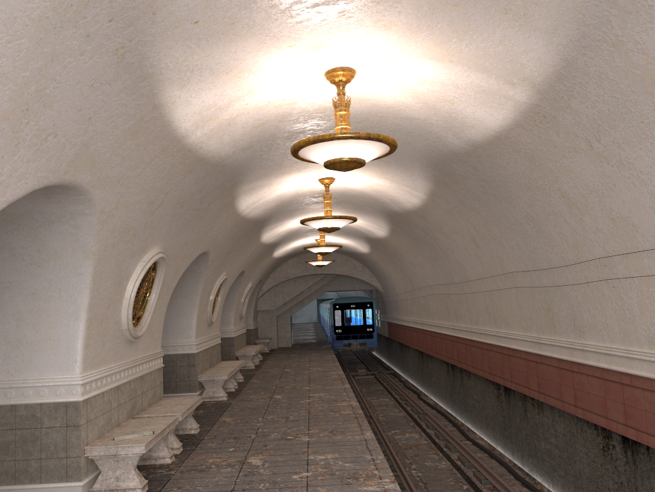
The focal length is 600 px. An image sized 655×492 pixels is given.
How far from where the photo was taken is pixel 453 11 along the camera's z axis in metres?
4.41

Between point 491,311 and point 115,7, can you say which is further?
point 491,311

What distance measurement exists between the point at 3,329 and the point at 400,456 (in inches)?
293

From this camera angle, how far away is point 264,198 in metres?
10.7

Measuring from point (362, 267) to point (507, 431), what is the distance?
14614mm

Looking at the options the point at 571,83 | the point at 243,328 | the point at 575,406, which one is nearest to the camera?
the point at 571,83

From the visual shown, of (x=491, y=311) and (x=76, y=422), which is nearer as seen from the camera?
(x=76, y=422)

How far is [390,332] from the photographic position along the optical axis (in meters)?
24.8

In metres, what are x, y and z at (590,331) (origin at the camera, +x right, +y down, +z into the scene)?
(3.05, 0.99, 6.94)

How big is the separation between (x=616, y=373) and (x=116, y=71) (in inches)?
225

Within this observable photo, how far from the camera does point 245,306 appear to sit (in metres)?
20.1

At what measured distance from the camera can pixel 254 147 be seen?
741 cm

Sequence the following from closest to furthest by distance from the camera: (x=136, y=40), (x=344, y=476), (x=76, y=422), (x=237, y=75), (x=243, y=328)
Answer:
(x=136, y=40), (x=237, y=75), (x=76, y=422), (x=344, y=476), (x=243, y=328)

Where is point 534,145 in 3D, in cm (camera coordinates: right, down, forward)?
(207, -100, 598)

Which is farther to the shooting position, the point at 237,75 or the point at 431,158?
the point at 431,158

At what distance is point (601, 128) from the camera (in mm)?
4921

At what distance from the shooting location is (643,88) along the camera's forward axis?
4.18 meters

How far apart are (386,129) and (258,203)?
3926 millimetres

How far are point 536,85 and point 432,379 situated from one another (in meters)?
13.0

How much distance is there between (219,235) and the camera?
10723 mm

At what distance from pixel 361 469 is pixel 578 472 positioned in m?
3.11

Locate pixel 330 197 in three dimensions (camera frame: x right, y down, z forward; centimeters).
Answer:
(5, -86, 1053)

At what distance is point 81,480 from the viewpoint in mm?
5904
